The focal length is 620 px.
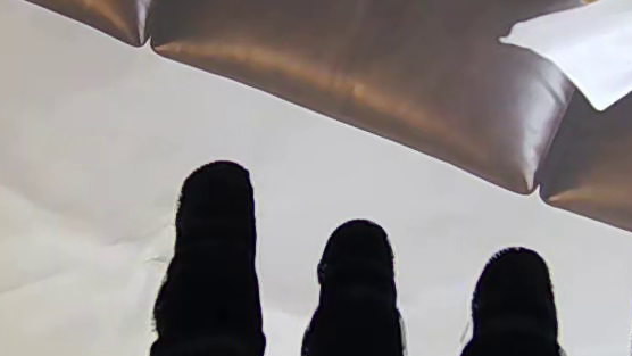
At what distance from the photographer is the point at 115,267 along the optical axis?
62.3 centimetres

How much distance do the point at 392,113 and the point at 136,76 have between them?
0.831ft

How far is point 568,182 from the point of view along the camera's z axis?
0.517 m

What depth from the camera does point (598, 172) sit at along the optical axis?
1.673ft

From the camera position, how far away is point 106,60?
2.010ft

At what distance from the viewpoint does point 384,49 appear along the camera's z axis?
54.3cm

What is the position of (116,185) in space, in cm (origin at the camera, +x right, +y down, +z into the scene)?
(-19.6, 0.7, 61.7)

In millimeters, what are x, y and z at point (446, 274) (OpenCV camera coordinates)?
(115, 84, 549)

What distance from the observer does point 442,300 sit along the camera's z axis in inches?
21.72

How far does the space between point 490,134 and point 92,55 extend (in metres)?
0.391

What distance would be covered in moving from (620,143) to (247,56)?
1.091 feet

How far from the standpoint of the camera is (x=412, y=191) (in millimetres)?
551

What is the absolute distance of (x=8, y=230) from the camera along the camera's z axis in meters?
0.648

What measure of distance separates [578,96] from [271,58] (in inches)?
10.60

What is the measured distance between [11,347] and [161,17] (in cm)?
37.4

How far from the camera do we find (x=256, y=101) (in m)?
0.579

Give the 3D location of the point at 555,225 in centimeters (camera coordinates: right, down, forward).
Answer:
(20.3, 4.0, 52.4)

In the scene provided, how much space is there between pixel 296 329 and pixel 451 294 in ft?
0.483
